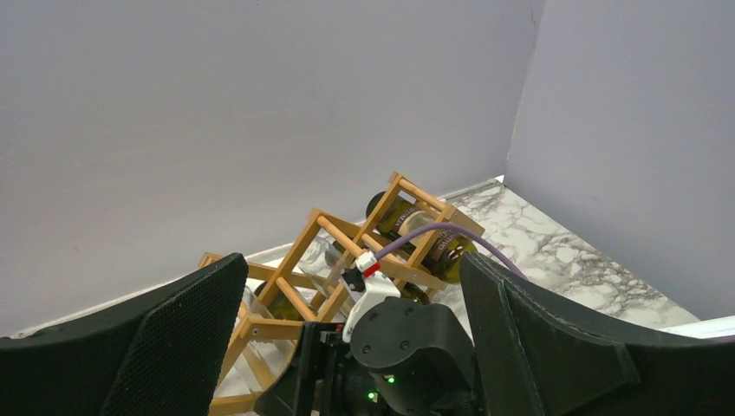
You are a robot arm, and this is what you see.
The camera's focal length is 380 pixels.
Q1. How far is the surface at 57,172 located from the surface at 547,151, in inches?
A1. About 37.9 in.

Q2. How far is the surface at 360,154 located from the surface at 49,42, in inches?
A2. About 20.1 in.

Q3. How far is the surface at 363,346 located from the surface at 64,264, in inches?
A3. About 25.1 in.

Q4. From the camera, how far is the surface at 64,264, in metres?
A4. About 0.626 m.

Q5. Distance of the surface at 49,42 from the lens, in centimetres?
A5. About 46.9 cm.

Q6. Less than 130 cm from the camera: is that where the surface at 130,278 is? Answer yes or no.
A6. Yes.

